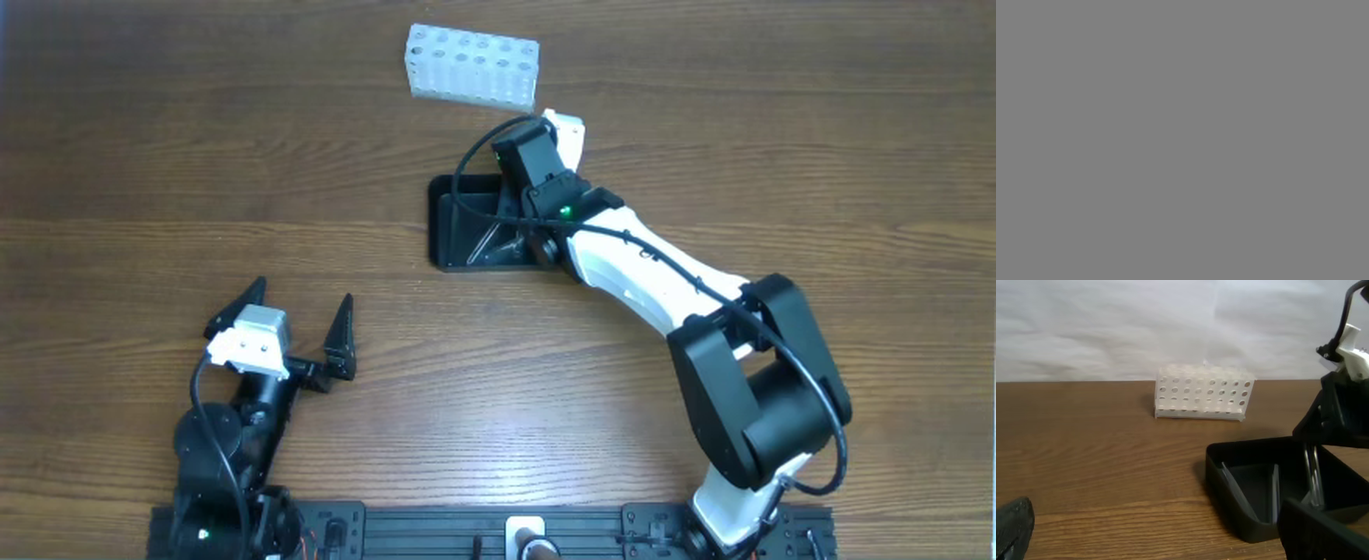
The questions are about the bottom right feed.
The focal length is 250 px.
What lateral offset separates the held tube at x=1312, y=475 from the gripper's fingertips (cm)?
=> 19.5 centimeters to the right
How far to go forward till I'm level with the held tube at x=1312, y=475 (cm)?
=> Approximately 20.3 centimeters
